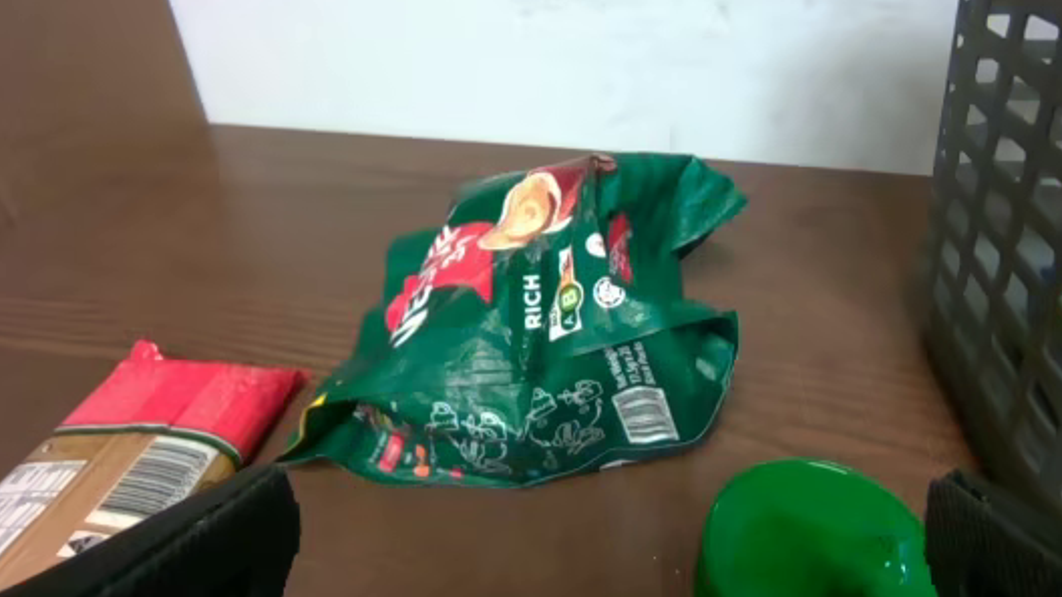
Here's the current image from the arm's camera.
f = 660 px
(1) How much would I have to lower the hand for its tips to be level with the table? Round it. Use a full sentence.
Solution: The fingertips are 17 cm off the table.
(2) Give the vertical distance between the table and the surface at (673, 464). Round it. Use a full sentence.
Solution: Relative to the table, the height of the surface at (673, 464) is 0 cm.
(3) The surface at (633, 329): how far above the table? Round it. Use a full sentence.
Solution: The surface at (633, 329) is 8 cm above the table.
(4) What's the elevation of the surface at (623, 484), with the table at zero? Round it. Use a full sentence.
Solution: The surface at (623, 484) is 0 cm above the table.
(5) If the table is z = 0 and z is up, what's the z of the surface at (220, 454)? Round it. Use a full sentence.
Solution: Measured up from the table, the surface at (220, 454) is at 2 cm.
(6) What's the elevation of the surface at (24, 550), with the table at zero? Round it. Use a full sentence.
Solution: Relative to the table, the height of the surface at (24, 550) is 3 cm.
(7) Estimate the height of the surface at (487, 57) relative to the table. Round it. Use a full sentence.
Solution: Relative to the table, the height of the surface at (487, 57) is 8 cm.
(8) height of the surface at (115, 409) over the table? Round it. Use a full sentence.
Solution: Relative to the table, the height of the surface at (115, 409) is 3 cm.
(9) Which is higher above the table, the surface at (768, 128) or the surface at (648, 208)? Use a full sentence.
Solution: Of the surface at (768, 128) and the surface at (648, 208), the surface at (648, 208) is higher.
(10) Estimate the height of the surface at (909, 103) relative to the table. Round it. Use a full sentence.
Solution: The surface at (909, 103) is 7 cm above the table.
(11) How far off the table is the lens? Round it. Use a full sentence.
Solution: The lens's height over the table is 25 cm.
